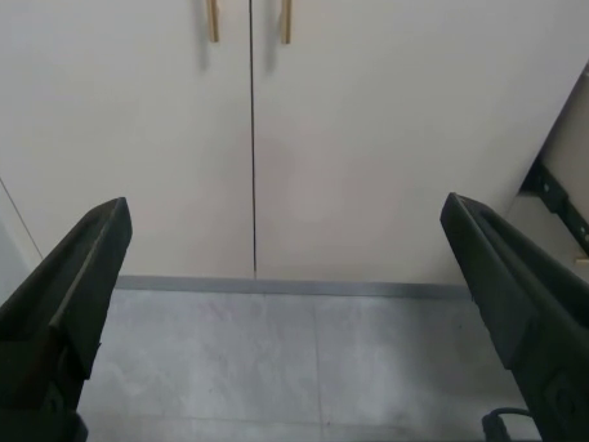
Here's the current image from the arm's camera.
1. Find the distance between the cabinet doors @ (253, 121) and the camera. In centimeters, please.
The depth is 52.0 cm.
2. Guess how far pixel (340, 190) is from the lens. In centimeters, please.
59.8 cm or so.
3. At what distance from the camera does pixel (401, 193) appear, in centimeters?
Approximately 60.4 cm.
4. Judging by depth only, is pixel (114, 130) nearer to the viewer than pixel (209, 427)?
Yes
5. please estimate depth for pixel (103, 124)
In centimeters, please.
Pixel (103, 124) sits about 51.7 cm away.
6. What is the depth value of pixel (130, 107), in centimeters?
About 50.3 cm from the camera.
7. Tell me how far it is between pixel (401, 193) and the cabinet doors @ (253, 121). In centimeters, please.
approx 23.2 cm
